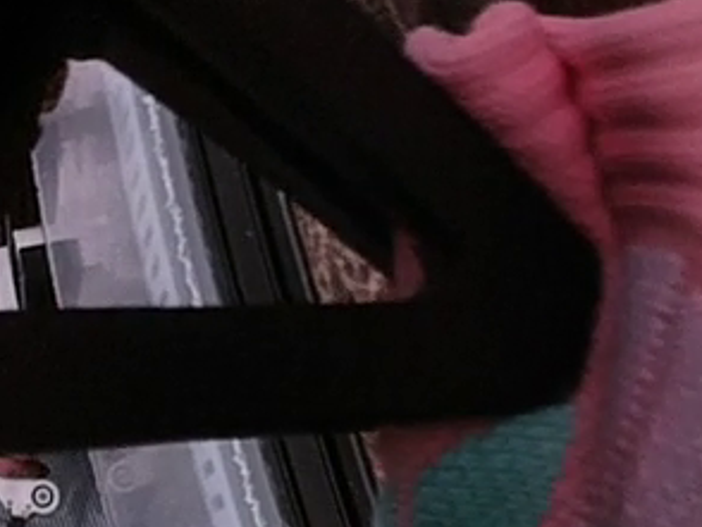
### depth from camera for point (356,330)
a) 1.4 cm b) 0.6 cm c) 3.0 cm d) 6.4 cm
d)

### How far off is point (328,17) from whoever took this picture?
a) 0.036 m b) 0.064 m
b)

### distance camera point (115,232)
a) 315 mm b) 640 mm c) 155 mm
a)

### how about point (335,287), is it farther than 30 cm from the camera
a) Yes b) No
b)

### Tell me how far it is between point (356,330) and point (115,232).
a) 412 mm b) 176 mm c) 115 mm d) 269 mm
d)

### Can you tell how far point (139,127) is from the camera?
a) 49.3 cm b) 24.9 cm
b)

